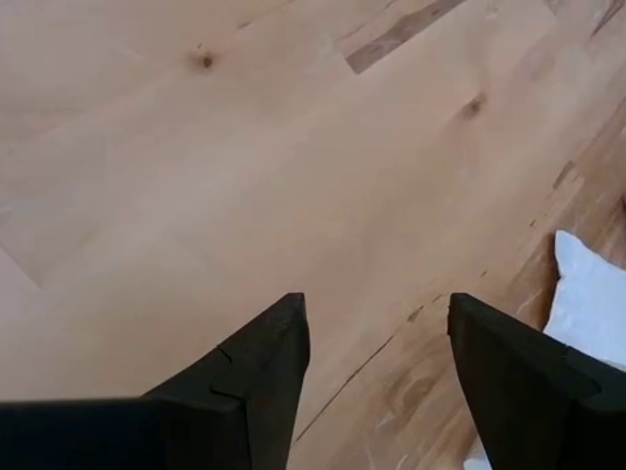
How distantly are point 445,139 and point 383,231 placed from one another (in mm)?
64

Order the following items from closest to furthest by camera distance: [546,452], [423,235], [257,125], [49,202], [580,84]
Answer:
[546,452]
[49,202]
[257,125]
[423,235]
[580,84]

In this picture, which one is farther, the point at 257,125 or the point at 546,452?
the point at 257,125

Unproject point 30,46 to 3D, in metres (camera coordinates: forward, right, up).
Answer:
(0.151, -0.096, 0.064)

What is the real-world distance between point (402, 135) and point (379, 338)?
97mm

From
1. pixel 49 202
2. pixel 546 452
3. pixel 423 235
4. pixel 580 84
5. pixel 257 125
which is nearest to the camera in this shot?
pixel 546 452

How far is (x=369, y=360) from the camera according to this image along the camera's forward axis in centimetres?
18.2

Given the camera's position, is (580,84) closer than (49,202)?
No

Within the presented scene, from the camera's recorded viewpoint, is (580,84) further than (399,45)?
Yes

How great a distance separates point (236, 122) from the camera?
0.18 m

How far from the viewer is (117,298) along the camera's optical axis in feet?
0.49

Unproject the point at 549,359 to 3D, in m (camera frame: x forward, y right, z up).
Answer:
(0.067, 0.039, -0.020)

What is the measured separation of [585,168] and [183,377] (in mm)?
282

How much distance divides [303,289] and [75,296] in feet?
0.27

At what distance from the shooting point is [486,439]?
0.08 m

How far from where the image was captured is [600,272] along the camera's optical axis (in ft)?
0.78

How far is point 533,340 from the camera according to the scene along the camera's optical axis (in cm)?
7.4

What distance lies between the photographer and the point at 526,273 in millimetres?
225

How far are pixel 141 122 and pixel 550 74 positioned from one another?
24.3cm

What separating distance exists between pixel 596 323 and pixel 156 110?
9.87 inches

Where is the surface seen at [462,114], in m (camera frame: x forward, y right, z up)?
(0.224, 0.081, 0.065)

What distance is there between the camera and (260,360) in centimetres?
6.9

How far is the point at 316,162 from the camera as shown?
0.612 feet
